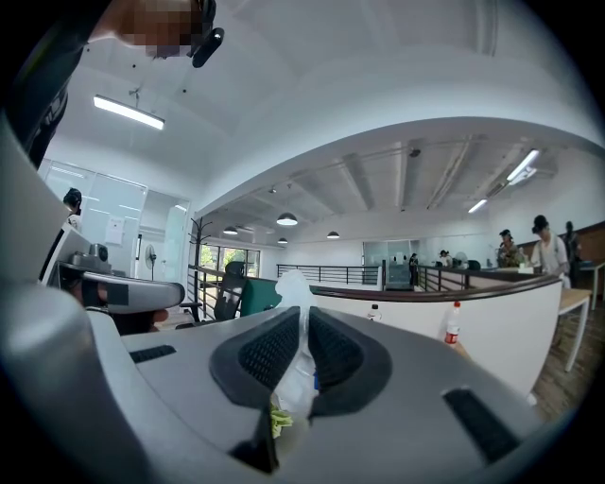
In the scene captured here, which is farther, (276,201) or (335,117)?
(276,201)

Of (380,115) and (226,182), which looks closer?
(380,115)

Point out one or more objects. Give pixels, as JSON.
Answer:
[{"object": "white wad", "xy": [295, 301]}]

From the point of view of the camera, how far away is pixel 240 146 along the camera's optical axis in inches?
78.05

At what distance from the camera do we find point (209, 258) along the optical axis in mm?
5736

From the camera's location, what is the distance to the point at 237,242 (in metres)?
5.976

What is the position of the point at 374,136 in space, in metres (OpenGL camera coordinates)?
(0.546, 0.801, -0.903)

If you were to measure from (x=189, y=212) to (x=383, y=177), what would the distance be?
499.0 cm

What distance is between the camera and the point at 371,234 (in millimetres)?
5781

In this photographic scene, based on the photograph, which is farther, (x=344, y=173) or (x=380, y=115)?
(x=344, y=173)

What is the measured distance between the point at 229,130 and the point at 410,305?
3.603m

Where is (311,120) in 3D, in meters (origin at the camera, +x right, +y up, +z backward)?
(0.072, 1.217, -1.211)

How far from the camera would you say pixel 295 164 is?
1.337 meters

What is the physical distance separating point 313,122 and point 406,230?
570.5 cm

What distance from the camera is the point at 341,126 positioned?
100.2cm

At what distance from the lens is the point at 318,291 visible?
0.913m

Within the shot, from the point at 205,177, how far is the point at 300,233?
5087mm

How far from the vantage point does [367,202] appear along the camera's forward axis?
528.1 cm
